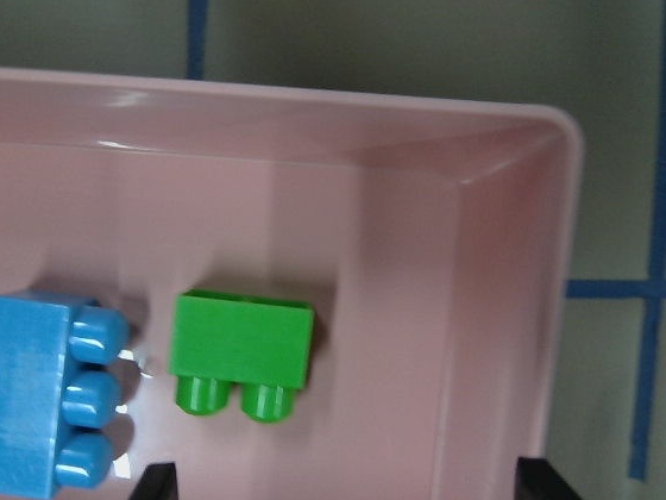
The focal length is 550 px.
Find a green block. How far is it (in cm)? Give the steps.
Location: (245, 339)
Edge pixels: (173, 349), (306, 365)
Apparent size = √((306 − 173)² + (365 − 349)²) = 134 px
Physical size ≈ 6.2 cm
Distance = focal length × physical size / apparent size = 550 × 6.2 / 134 = 25.4 cm
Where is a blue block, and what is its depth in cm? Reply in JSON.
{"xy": [50, 399], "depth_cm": 25.5}
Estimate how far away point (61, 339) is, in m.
0.254
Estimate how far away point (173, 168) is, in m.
0.281
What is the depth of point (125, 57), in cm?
27.9
